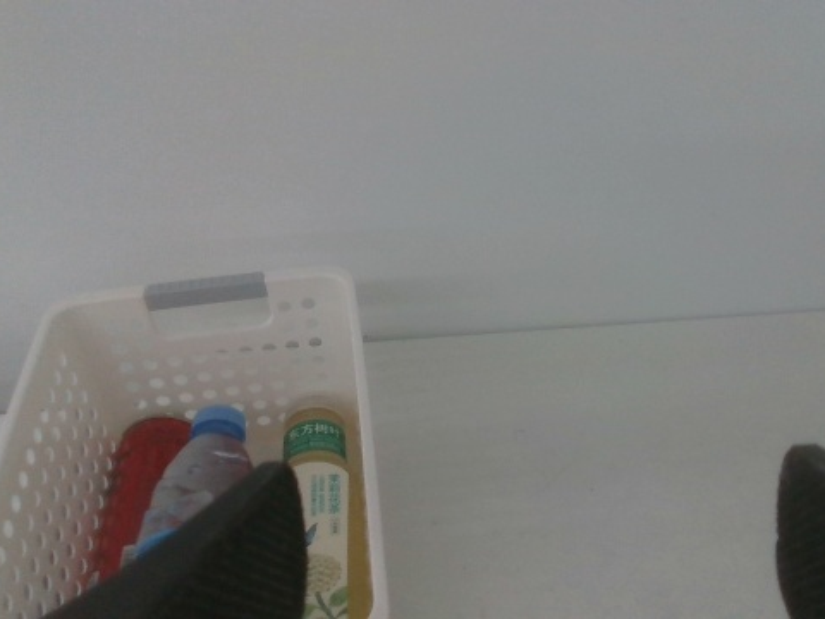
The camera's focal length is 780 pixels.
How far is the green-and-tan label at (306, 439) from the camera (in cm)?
52.0
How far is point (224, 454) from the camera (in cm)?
45.2
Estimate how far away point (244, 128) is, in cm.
54.0
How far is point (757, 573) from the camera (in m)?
0.505
